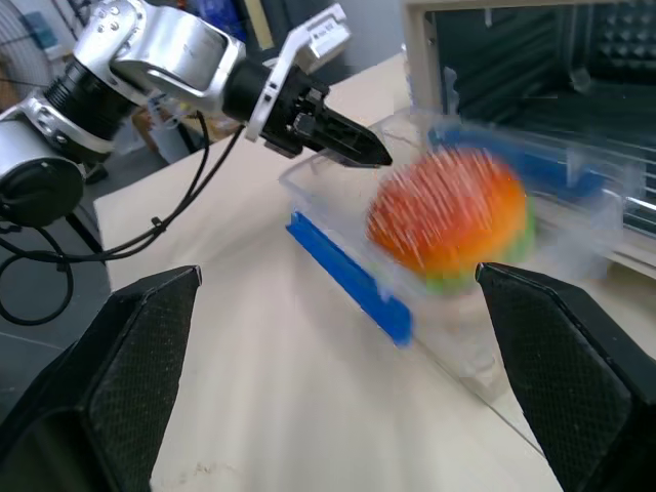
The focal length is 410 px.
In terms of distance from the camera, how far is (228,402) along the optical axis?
0.932 feet

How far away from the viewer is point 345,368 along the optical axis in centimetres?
27.8

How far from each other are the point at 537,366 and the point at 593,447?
0.016 metres

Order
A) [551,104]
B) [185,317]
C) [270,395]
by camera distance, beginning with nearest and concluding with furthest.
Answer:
1. [185,317]
2. [270,395]
3. [551,104]

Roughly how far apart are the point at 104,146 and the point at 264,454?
26.1cm

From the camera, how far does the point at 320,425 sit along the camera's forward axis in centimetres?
25.1

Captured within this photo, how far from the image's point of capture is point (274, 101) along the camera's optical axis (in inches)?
11.40

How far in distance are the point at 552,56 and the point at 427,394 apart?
34.2 cm

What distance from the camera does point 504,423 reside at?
0.717 ft

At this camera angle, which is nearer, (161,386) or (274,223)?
(161,386)

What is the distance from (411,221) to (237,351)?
0.183 meters

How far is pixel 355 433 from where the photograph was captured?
0.241 meters

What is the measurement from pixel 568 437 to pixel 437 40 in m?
0.315

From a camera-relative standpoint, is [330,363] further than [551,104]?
No

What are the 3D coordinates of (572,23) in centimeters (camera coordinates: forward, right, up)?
(37.4, 23.3, 20.4)

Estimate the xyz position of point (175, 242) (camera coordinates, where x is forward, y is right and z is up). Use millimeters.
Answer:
(474, -170, 1)

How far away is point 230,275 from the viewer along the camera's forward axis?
39.8cm

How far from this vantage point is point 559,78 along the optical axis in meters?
0.398

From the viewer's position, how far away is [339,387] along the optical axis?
267 millimetres

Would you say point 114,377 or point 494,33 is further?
point 494,33

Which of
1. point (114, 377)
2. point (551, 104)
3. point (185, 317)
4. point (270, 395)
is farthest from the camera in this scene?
point (551, 104)

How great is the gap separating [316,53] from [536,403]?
11.04 inches

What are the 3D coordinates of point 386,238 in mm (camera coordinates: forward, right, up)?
(221, 35, 3)
